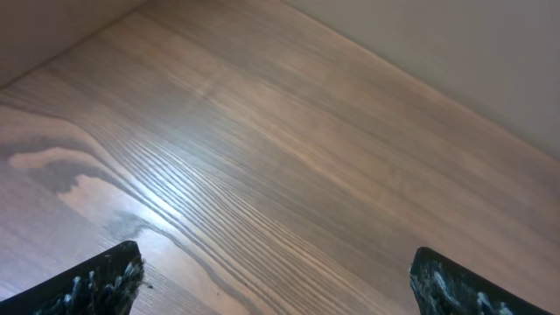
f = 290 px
[INFO] the spot at 49,90 observed depth: 480 millimetres
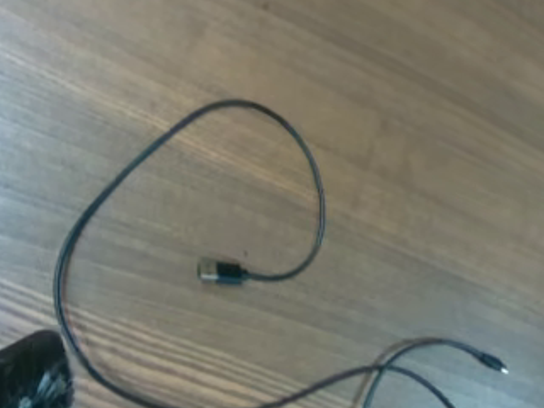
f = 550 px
[INFO] the spot at 126,16 observed depth: 404 millimetres
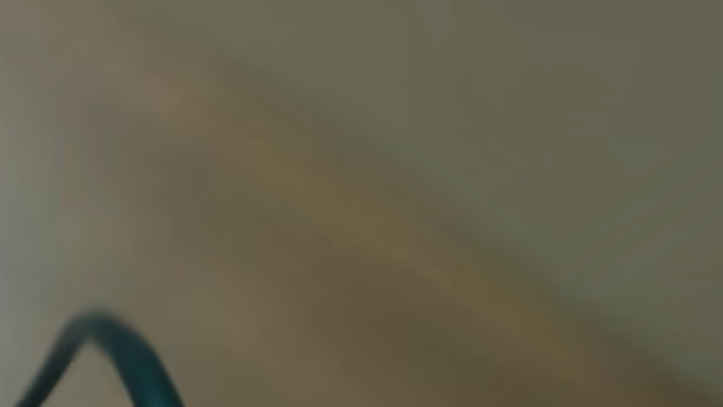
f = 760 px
[INFO] the spot at 427,270 observed depth: 571 millimetres
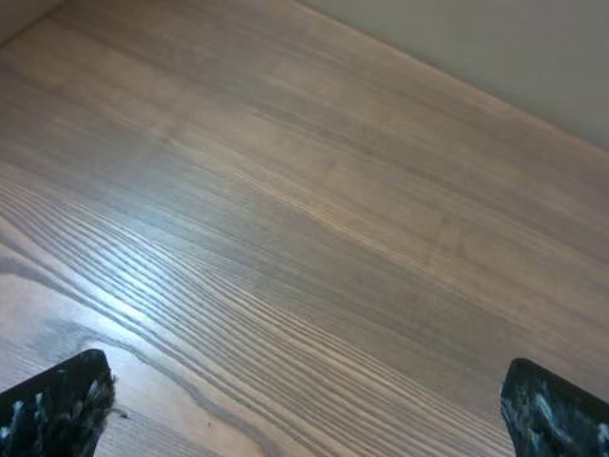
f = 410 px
[INFO] the spot at 229,26 observed depth: 654 millimetres
